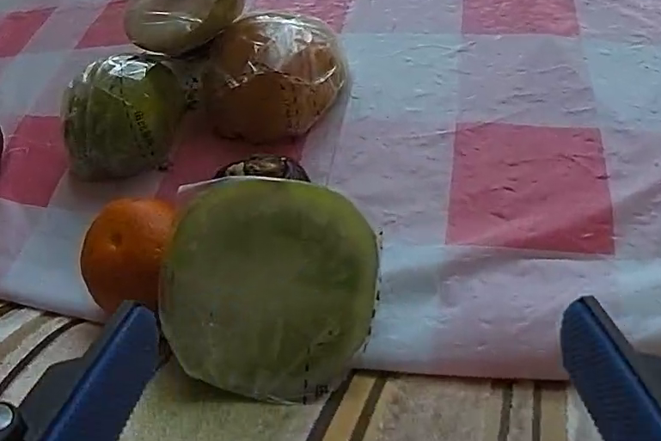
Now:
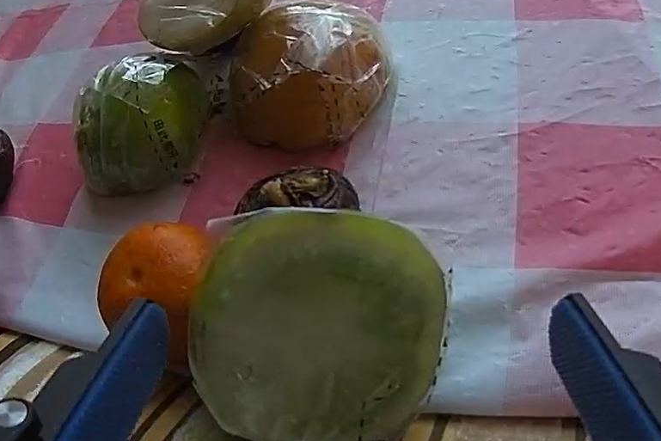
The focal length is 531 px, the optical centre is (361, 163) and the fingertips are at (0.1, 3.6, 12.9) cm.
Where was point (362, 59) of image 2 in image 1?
[320, 64]
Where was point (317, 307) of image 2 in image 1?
[268, 260]
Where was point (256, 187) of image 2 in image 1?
[222, 171]
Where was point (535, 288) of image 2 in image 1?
[462, 262]
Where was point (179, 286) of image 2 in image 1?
[153, 249]
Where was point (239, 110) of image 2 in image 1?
[210, 106]
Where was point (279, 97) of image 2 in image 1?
[245, 94]
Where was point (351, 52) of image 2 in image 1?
[311, 57]
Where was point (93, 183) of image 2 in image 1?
[77, 167]
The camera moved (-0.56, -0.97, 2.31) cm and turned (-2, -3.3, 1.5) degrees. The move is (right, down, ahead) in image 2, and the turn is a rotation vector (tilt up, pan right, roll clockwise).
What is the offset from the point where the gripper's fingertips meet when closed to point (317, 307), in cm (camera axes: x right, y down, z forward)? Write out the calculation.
In image 1: (268, 260)
Lens distortion: small
With the camera's turn undone = (268, 260) rotated by (2, 3.3, -1.5) degrees = (302, 242)
Parallax in y = 242 - 307 = -65 px
Pixels from centre = 242 - 163 = 79 px
Depth = (focal length * move down - pixels from centre * move ahead) / parallax = (531 * (-0.97) - 79 * 2.31) / (-65) = (-515.07 - 182.49) / (-65) = -697.56 / (-65) = 10.7 cm
Right of the camera = (x - centre x) * depth / focal length = (317 - 361) * 10.7 / 531 = -0.9 cm
Down from the camera = (y - centre y) * depth / focal length = (307 - 163) * 10.7 / 531 = 2.9 cm
From the fingertips = (right, down, depth) - fingertips = (-0.9, 2.9, 10.7) - (0.1, 3.6, 12.9) = (-1.0, -0.7, -2.2) cm
Would the fingertips close on that exact spot? maybe
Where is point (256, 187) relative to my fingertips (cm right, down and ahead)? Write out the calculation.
In image 1: (222, 171)
Lens distortion: small
With the camera's turn undone = (222, 171) rotated by (2, 3.3, -1.5) degrees = (254, 156)
Parallax in y = 156 - 187 = -31 px
Pixels from centre = 156 - 163 = -7 px
Depth = (focal length * move down - pixels from centre * move ahead) / parallax = (531 * (-0.97) - (-7) * 2.31) / (-31) = (-515.07 - (-16.17)) / (-31) = -498.9 / (-31) = 16.1 cm
Right of the camera = (x - centre x) * depth / focal length = (256 - 361) * 16.1 / 531 = -3.2 cm
Down from the camera = (y - centre y) * depth / focal length = (187 - 163) * 16.1 / 531 = 0.7 cm
From the fingertips = (right, down, depth) - fingertips = (-3.2, 0.7, 16.1) - (0.1, 3.6, 12.9) = (-3.3, -2.9, 3.2) cm
Would the fingertips close on that exact spot? no
